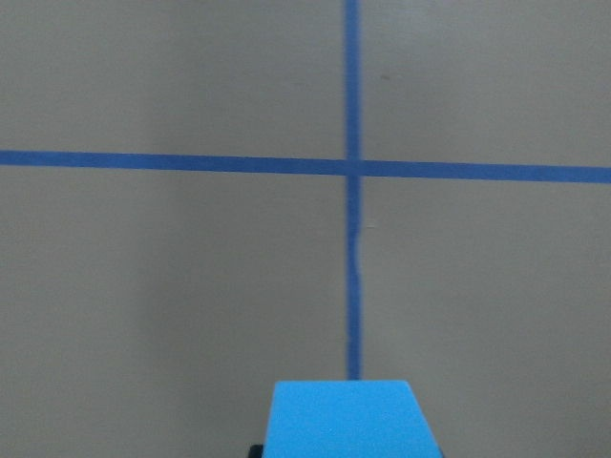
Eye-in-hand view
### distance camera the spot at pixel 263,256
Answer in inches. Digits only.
11.1

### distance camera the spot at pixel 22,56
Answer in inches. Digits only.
11.0

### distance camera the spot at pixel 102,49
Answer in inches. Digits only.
10.8

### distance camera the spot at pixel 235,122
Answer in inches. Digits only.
10.8

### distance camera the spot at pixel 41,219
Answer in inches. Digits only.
11.3

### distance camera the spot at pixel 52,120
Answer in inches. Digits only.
11.1

